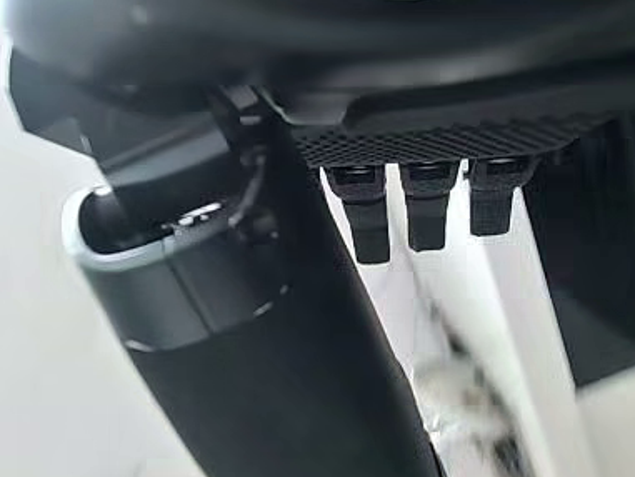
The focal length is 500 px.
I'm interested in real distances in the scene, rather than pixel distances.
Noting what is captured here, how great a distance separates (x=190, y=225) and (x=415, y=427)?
0.053 m

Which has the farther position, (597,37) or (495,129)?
(495,129)

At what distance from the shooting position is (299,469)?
0.074 m

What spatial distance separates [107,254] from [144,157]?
0.013 metres

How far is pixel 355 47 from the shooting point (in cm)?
5.0

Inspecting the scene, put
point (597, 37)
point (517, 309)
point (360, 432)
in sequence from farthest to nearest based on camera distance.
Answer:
point (517, 309) > point (360, 432) > point (597, 37)

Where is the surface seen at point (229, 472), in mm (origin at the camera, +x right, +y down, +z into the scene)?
(-14, 36, 75)

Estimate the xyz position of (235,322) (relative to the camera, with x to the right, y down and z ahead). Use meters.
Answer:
(-0.010, 0.011, 0.064)

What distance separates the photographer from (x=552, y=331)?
0.398 m

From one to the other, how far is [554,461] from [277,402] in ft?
1.423

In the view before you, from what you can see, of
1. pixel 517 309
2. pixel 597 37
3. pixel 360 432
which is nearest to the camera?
pixel 597 37

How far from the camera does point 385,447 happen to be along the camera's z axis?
0.252ft

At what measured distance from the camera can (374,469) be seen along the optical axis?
0.077 meters

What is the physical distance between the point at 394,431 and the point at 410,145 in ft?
0.155

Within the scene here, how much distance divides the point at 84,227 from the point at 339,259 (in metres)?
0.032

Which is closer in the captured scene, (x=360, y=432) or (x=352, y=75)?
(x=352, y=75)

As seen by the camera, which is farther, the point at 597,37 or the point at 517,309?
the point at 517,309

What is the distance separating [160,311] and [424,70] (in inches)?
1.62

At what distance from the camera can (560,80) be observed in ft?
0.171

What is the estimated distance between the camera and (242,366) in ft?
0.217

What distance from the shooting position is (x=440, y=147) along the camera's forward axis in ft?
0.279

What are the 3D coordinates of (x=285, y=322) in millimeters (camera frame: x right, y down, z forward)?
(-4, 11, 65)

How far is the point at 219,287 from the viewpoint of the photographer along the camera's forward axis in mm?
62
